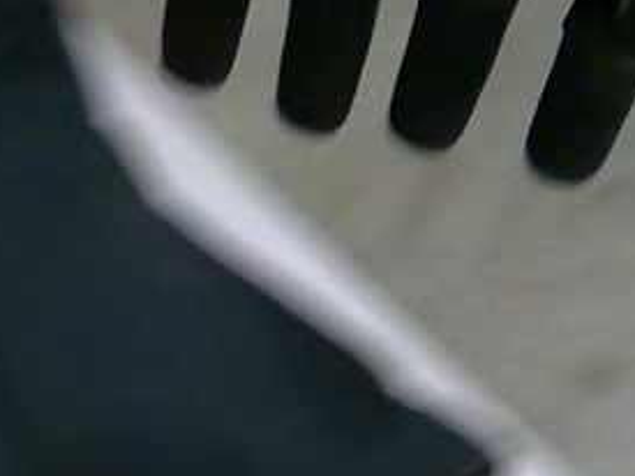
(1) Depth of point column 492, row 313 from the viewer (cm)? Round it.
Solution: 68cm.
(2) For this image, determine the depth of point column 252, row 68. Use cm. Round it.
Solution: 77cm.
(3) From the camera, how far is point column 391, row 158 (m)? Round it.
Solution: 0.71m.
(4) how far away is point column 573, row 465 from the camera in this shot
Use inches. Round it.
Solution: 26in.
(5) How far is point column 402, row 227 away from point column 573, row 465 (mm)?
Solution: 213mm.
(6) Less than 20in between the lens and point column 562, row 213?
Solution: No.
